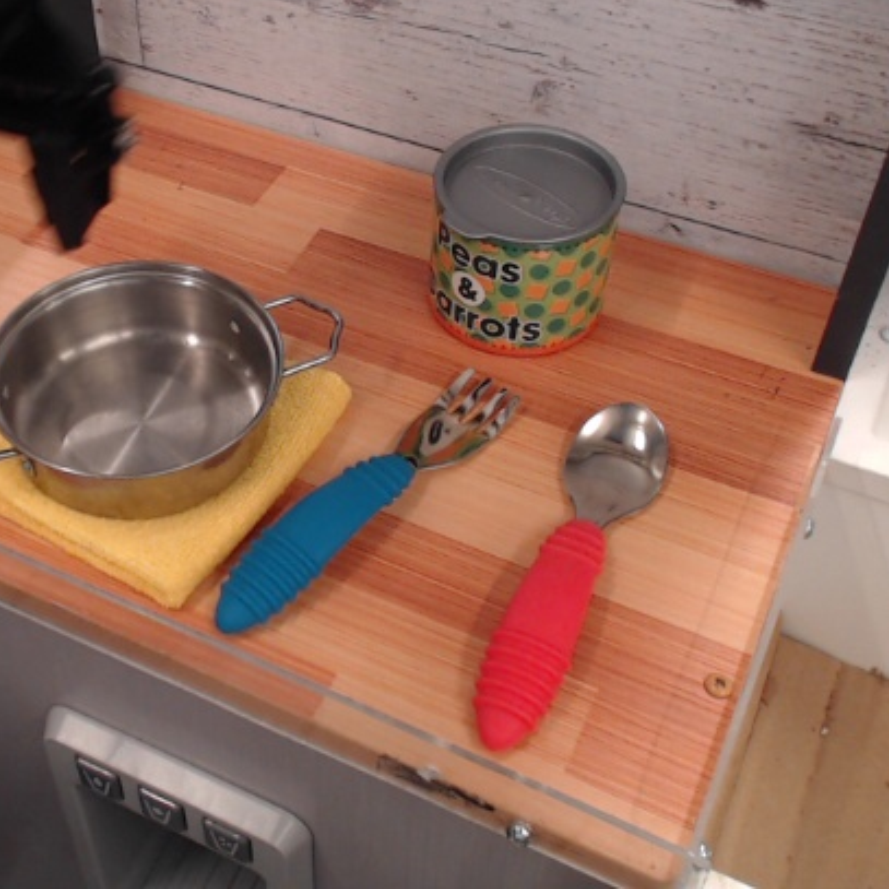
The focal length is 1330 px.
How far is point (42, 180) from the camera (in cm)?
39.1
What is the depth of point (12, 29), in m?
0.381
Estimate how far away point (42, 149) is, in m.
0.379
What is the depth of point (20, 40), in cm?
38.1
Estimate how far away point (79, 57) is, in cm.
37.5
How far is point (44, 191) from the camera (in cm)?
39.5
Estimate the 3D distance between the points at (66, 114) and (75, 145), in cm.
0.9
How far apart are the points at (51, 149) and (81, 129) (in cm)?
1.0
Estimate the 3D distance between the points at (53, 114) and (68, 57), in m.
0.017
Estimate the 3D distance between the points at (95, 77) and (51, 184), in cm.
3.8
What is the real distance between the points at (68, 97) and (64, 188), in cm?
3.2
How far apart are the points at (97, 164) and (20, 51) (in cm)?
3.9
